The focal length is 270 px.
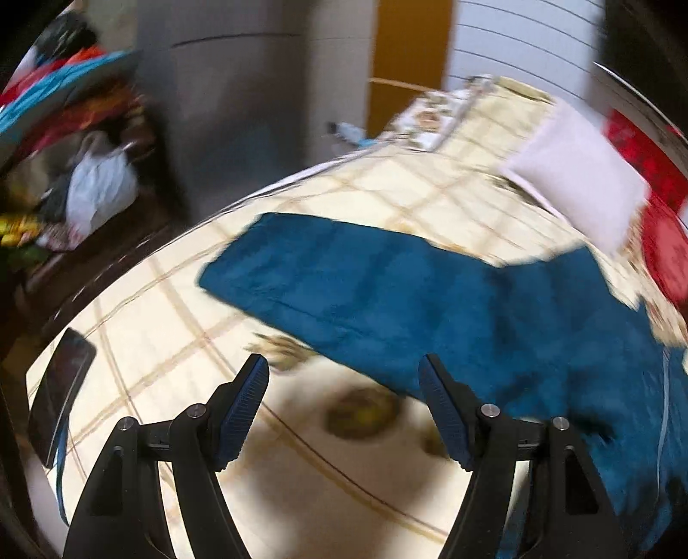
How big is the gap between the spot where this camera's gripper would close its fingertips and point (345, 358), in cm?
6.8

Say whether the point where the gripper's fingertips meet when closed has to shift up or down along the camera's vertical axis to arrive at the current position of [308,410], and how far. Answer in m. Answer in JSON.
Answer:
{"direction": "down", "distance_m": 0.053}

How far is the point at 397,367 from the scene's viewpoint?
0.185 metres

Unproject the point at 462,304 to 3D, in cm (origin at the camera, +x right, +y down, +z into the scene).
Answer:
(10.4, 1.4, 21.5)

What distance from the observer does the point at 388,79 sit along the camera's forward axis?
83.6cm

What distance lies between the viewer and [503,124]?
51.4cm

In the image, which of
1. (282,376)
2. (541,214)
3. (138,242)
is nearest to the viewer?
(282,376)

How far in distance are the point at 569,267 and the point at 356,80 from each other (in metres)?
1.217

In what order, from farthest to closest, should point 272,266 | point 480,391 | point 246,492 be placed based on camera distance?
point 272,266
point 480,391
point 246,492

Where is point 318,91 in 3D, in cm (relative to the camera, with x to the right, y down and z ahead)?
(-13.1, -102.2, 109.2)

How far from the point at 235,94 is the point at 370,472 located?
1083 millimetres

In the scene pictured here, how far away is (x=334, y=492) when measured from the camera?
136mm

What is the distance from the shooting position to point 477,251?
304 mm

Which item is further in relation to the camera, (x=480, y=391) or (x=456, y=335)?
(x=456, y=335)

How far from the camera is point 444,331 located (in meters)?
0.199

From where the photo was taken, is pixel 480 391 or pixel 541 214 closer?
pixel 480 391

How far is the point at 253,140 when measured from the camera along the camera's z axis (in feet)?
3.059

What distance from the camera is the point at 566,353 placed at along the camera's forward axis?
135 mm

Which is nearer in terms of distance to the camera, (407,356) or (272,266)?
(407,356)

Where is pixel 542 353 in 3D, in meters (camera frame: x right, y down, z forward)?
(0.145, 0.047, 0.149)

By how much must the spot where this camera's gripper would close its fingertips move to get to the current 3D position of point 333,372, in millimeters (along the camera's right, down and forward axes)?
(-8, 29, 66)

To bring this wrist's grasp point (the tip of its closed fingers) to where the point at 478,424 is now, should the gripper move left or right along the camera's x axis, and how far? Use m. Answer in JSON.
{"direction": "right", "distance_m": 0.042}

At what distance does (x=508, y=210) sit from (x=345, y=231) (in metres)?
0.344

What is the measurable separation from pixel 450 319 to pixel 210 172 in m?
0.990

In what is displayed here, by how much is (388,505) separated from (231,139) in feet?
3.632

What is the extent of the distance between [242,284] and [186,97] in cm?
78.3

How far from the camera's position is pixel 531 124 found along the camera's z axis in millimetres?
473
